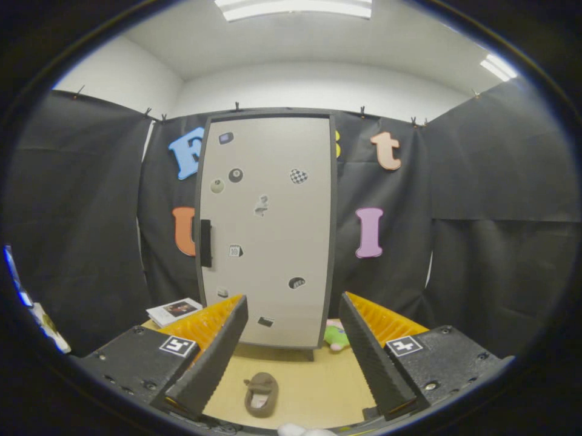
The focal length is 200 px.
Question: Could you tell me how far apart the white booklet at 174,311 and the shoe cabinet at 266,230 really are? Report lengths in centimeters. Tell me briefly.
Answer: Estimated: 65.3 cm.

Question: 25 cm: is the shoe cabinet at 266,230 farther than that from the camera? Write 1 for yes and 0 for no.
Answer: 1

Question: Compare the depth of the white booklet at 174,311 and the dark handle at 205,243; which is closer to the camera? Answer in a sentence.
Answer: The dark handle is closest.

Question: Looking at this photo, would you say the point at 137,191 is nearer to the camera than the point at 323,209? Write 1 for yes and 0 for no.
Answer: 0

Question: Need the farther of the point at 295,235 and the point at 401,286 from the camera. Answer in a sentence.
Answer: The point at 401,286 lies farther out.

Question: What's the range from the camera to the point at 151,265? Report lengths in centimeters. Answer in a sentence.
Answer: I'd say 98.8 cm.

